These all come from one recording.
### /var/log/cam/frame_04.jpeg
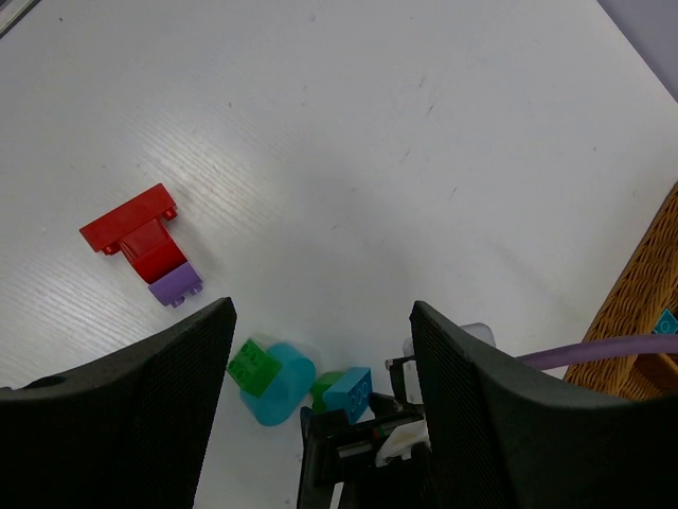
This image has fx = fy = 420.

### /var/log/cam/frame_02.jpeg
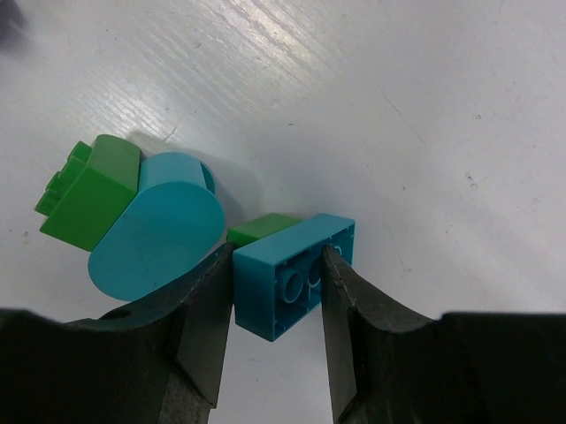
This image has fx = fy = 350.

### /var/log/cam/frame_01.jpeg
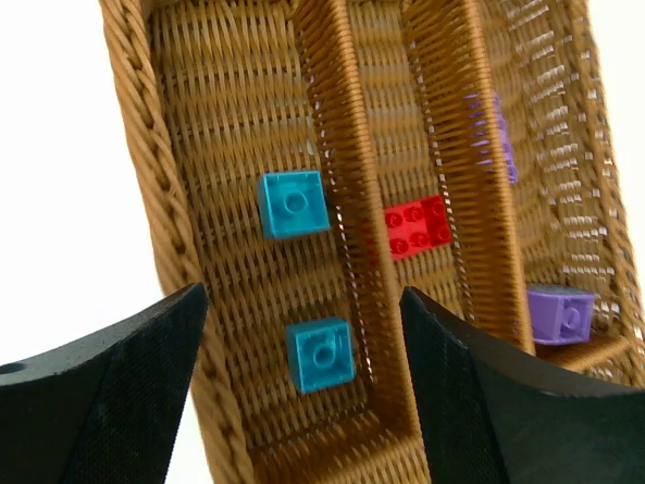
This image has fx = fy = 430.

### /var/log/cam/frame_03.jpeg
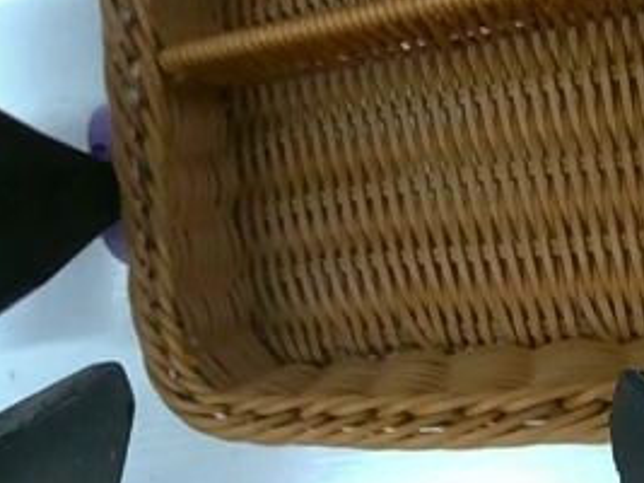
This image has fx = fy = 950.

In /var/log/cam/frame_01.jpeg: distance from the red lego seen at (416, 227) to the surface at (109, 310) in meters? My estimate is 0.177 m.
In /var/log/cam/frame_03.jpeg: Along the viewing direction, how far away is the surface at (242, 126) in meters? The depth is 0.365 m.
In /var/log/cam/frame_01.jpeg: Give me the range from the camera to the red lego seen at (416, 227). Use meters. It's roughly 0.258 m from the lens.
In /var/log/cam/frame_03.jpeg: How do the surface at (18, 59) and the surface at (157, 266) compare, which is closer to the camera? Going with the surface at (157, 266).
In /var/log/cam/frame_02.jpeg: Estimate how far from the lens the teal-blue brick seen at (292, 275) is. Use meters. Roughly 0.131 m from the viewpoint.
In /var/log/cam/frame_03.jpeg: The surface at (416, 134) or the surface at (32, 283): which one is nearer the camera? The surface at (32, 283), by the look of it.
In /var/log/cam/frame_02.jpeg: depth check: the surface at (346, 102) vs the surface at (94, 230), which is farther The surface at (346, 102) is the more distant one.
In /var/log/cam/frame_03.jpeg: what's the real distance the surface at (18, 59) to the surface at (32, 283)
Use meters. Just about 0.159 m.
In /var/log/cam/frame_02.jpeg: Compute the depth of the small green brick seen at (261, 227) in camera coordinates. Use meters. Estimated at 0.157 m.
